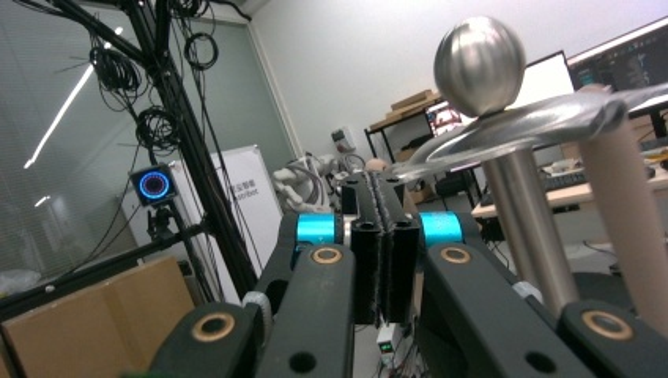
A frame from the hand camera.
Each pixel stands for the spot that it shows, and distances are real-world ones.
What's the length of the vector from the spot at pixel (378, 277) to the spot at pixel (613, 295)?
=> roughly 3.9 feet
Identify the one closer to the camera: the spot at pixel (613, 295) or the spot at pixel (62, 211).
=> the spot at pixel (613, 295)
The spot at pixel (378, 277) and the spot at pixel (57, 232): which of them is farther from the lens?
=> the spot at pixel (57, 232)
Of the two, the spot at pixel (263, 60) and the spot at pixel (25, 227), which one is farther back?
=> the spot at pixel (263, 60)
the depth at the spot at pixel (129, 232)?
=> roughly 8.2 feet
